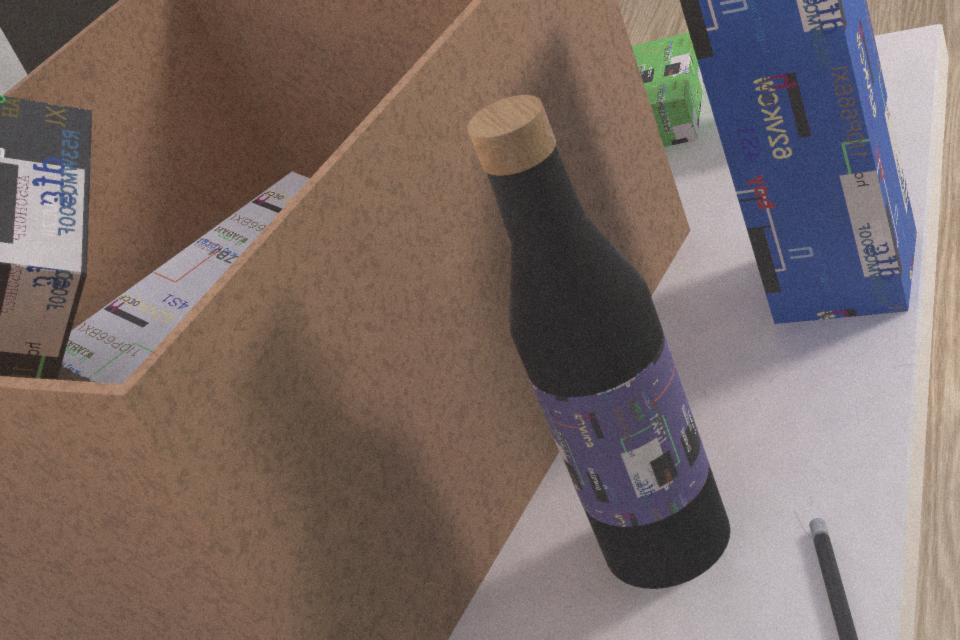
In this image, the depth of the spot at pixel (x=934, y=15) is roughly 2.356 m.
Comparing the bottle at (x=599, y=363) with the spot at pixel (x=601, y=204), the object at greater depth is the spot at pixel (x=601, y=204).
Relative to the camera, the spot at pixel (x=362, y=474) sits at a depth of 0.616 m.
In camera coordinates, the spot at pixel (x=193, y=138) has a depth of 0.937 m.
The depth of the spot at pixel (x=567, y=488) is 0.727 m.
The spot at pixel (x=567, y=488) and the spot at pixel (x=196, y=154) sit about 0.365 m from each other.
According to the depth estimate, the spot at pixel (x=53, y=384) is 0.528 m from the camera.
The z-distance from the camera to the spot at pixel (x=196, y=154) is 0.940 m.
